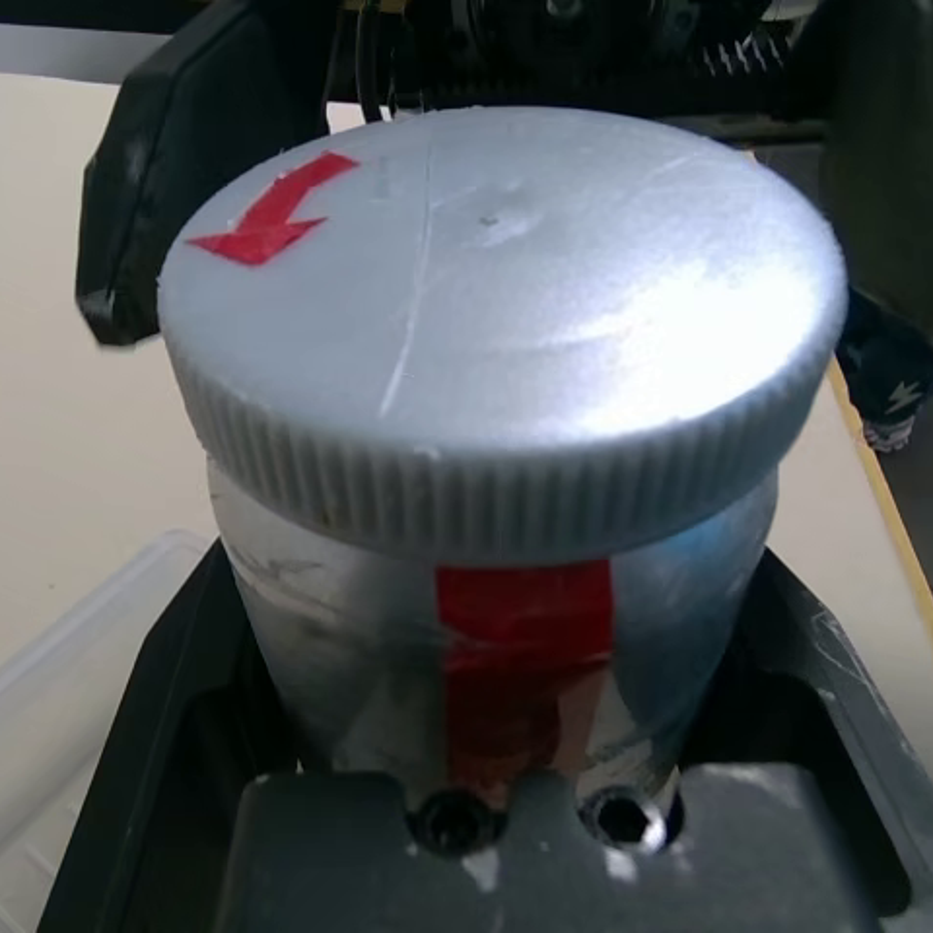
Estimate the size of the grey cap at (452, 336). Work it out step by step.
Physical size ~ 5.4 cm
Edge pixels: (166, 336), (836, 336)
Size in the image = 836 - 166 = 670 px
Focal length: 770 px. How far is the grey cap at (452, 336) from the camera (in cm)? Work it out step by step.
Depth = focal length * physical size / size in the image = 770 * 5.4 / 670 = 6.2 cm
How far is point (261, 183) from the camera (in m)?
0.080
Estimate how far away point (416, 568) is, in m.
0.061
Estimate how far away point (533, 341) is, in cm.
5.9
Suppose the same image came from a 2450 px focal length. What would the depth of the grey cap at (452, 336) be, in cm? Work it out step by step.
Depth = focal length * physical size / size in the image = 2450 * 5.4 / 670 = 19.7 cm
